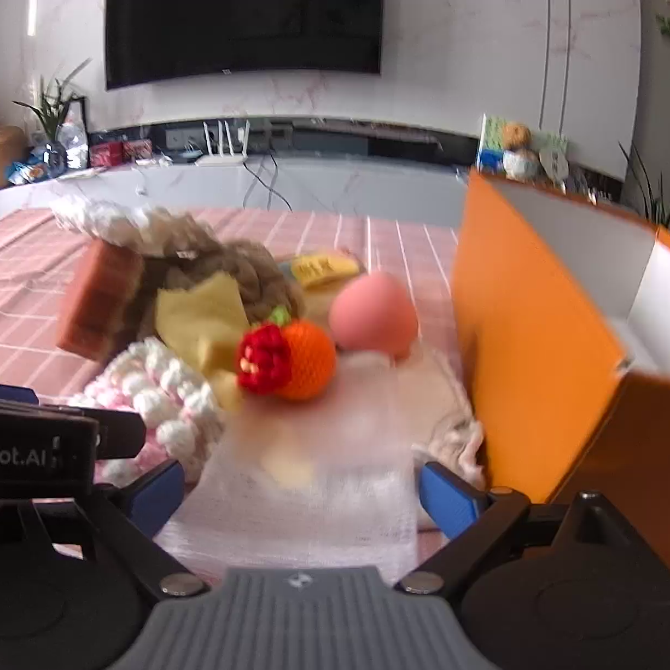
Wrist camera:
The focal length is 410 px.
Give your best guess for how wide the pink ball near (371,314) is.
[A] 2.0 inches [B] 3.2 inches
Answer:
[A]
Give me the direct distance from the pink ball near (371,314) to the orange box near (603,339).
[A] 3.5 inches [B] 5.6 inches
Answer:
[B]
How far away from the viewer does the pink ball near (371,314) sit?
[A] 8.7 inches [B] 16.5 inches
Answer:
[A]
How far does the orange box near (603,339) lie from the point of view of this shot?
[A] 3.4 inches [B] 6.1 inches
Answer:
[A]
